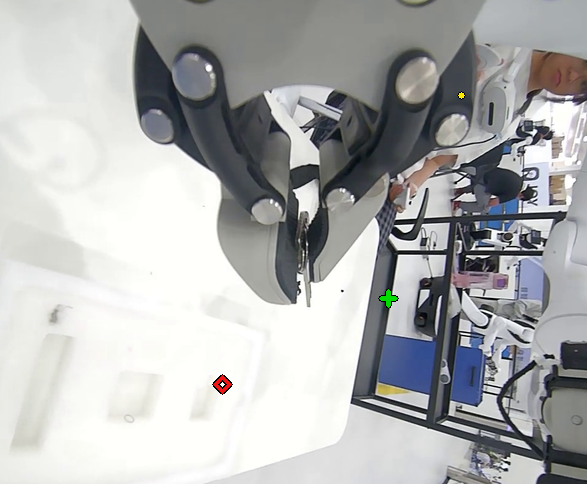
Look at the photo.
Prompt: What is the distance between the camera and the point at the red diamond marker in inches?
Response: 14.7 in

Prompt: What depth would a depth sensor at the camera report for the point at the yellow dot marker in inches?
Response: 2.6 in

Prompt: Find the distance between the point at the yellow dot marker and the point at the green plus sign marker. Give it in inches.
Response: 58.3 in

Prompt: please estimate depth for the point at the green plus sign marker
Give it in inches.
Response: 56.9 in

